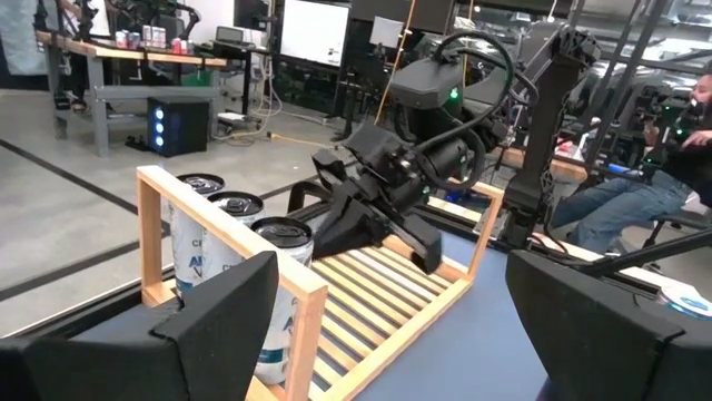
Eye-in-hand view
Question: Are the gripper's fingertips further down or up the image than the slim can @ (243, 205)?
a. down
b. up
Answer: a. down

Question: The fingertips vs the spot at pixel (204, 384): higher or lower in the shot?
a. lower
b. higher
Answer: b. higher

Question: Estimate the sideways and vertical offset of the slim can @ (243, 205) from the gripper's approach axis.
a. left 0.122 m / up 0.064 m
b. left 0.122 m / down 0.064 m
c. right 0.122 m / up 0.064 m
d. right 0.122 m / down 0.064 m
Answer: b. left 0.122 m / down 0.064 m

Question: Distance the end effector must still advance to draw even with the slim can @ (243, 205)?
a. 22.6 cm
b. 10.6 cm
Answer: a. 22.6 cm

